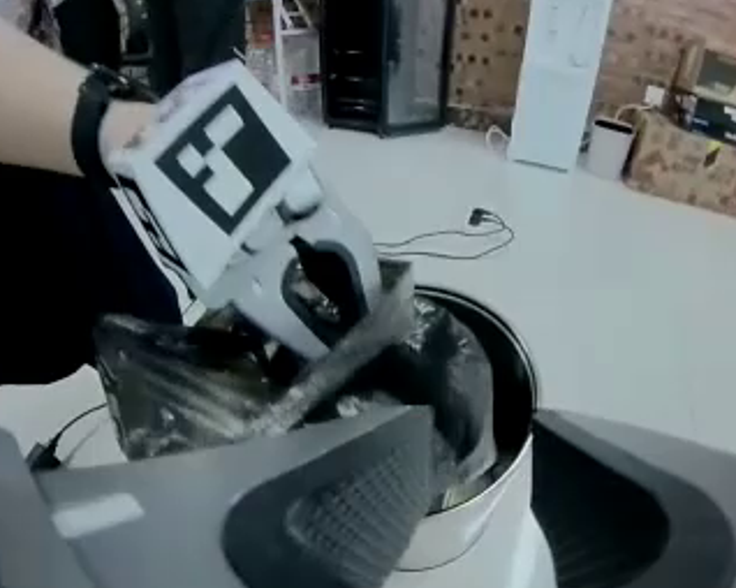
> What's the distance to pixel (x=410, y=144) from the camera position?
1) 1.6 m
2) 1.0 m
1) 1.6 m
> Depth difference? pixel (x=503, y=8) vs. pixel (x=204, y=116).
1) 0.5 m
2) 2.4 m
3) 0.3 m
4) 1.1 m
4) 1.1 m
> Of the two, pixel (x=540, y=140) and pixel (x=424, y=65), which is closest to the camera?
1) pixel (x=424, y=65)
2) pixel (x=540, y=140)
2) pixel (x=540, y=140)
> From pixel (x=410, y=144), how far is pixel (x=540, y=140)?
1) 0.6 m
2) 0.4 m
1) 0.6 m
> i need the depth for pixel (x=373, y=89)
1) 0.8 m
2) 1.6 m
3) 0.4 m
2) 1.6 m
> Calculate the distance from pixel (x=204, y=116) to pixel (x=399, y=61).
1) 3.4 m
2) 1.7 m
2) 1.7 m
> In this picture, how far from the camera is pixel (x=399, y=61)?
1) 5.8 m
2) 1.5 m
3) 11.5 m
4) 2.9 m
2) 1.5 m
